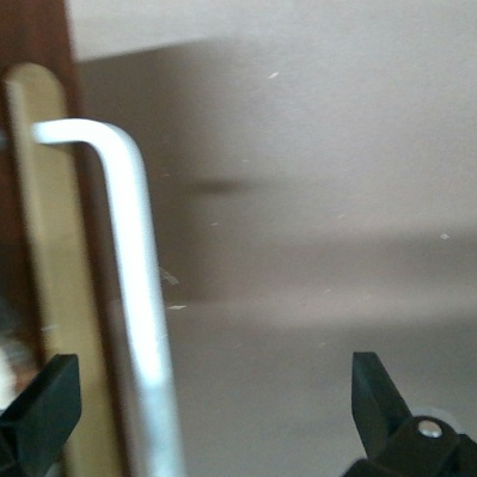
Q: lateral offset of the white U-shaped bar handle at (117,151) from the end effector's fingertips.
Left: 3.3 cm.

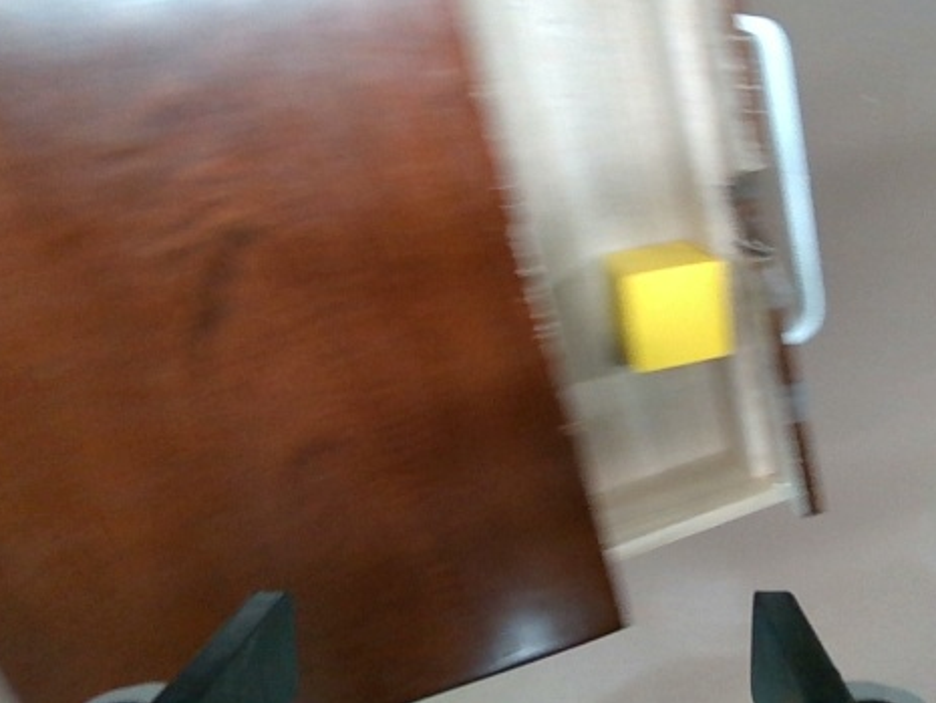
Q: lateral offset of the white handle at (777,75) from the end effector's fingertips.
Right: 14.7 cm.

